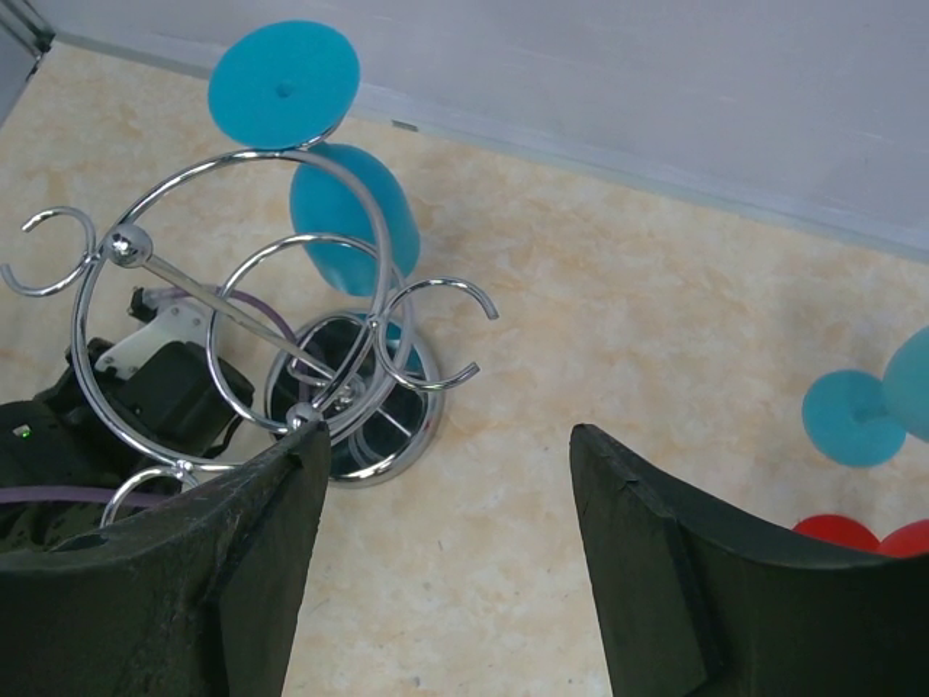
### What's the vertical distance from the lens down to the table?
46cm.

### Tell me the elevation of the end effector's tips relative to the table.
31cm.

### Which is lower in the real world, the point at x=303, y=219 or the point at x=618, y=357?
The point at x=618, y=357.

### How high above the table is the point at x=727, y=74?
11cm.

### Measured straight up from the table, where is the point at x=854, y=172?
5cm.

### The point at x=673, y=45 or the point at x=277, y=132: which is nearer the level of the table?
The point at x=673, y=45.

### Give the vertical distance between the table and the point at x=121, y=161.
0cm.

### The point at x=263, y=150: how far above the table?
24cm.

